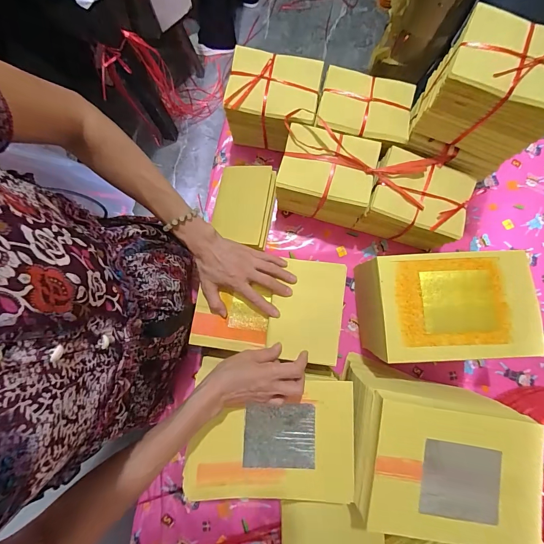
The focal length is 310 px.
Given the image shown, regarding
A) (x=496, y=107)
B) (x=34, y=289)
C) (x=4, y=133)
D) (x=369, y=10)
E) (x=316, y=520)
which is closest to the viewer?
(x=34, y=289)

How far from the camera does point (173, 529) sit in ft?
1.906

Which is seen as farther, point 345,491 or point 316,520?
point 316,520

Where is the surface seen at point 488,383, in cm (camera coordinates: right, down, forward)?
(43.0, 22.0, 61.3)

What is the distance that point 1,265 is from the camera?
0.206 meters

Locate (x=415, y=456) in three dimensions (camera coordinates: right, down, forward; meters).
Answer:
(0.193, 0.244, 0.422)

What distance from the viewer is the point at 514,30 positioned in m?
0.402

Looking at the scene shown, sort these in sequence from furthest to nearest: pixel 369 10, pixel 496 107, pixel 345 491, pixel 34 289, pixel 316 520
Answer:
1. pixel 369 10
2. pixel 316 520
3. pixel 345 491
4. pixel 496 107
5. pixel 34 289

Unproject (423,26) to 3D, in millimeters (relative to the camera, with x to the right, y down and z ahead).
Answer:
(583, -945, 1120)

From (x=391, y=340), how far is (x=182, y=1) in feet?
4.348

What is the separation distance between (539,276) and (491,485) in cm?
43.8

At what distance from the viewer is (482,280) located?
464 mm

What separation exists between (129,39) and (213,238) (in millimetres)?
900

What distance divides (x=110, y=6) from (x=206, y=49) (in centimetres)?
41.7

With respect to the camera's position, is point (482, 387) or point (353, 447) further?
point (482, 387)

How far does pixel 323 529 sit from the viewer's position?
0.507 m

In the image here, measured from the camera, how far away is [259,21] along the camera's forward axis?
149.9 cm

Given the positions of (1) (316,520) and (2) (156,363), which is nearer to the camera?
(2) (156,363)

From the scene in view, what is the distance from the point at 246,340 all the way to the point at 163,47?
4.773 ft

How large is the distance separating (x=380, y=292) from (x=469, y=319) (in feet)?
0.450

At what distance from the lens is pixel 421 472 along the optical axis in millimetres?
416

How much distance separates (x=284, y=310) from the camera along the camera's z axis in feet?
1.658

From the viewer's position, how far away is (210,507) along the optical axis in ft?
1.930
